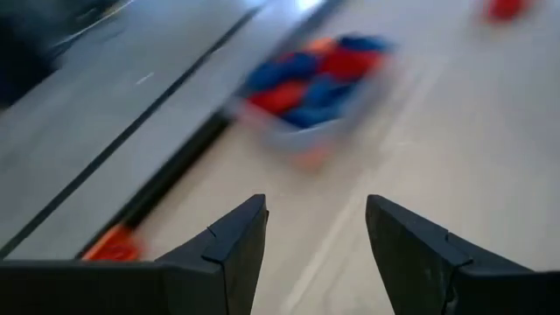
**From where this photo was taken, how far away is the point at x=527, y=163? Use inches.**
10.3in from the camera.

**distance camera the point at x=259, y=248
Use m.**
It's roughly 0.093m from the lens.

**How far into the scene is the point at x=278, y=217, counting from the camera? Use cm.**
Roughly 28.6cm from the viewpoint.

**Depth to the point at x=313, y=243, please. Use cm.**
The point at x=313, y=243 sits about 26.6cm away.

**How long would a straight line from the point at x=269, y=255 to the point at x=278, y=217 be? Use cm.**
About 3.8cm, straight-line.

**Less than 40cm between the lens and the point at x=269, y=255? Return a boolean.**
True

